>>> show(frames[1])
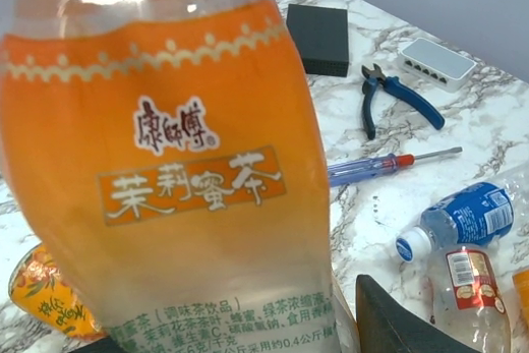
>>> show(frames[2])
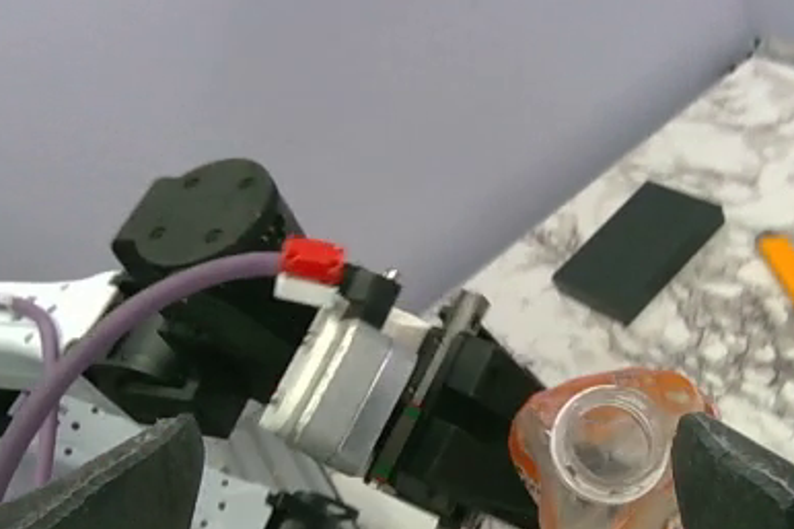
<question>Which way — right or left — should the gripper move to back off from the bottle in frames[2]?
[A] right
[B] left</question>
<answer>[B]</answer>
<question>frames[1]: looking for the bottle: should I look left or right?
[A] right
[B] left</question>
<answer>[A]</answer>
